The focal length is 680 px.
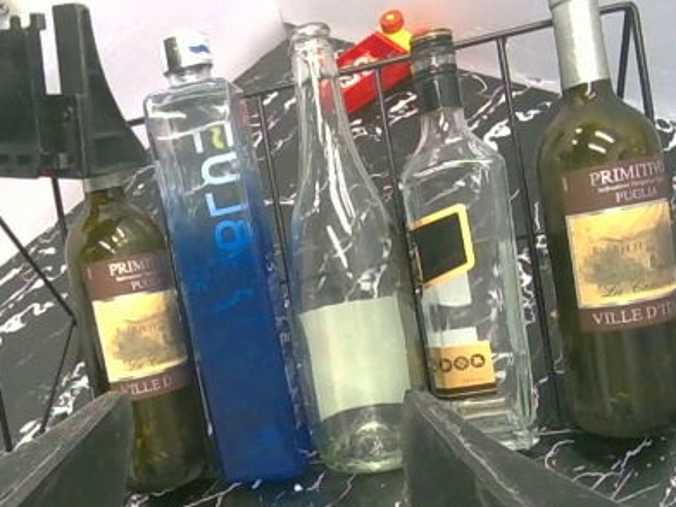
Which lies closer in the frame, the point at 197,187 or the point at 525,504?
the point at 525,504

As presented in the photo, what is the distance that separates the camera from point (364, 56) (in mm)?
834

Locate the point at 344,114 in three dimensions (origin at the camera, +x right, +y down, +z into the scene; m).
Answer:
(0.003, -0.093, 0.469)

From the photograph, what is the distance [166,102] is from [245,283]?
0.428 feet

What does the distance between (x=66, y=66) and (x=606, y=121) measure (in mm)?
325

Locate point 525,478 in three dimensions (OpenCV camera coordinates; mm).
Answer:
(26, 31, 94)

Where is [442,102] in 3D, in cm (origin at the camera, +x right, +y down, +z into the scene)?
(6.6, -9.6, 45.5)

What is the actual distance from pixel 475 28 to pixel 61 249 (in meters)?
0.53

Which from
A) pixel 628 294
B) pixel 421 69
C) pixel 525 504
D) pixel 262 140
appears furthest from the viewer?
pixel 262 140

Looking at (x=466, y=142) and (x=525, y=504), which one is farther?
(x=466, y=142)

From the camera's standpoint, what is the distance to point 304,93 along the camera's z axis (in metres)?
0.47

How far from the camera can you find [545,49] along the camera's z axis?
0.76 m

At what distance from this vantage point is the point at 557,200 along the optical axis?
17.47 inches

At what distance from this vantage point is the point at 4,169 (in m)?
0.39

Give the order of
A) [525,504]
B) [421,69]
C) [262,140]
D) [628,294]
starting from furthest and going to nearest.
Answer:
[262,140], [421,69], [628,294], [525,504]

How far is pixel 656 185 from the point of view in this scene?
43.1 centimetres

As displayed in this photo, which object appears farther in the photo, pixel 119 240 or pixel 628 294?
pixel 119 240

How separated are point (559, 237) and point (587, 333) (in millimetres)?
64

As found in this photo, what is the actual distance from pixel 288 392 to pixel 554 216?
0.685ft

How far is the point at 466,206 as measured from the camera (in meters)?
0.44

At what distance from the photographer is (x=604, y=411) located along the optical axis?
44.0 cm

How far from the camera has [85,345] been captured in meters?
0.47

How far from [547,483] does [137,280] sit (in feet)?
1.34
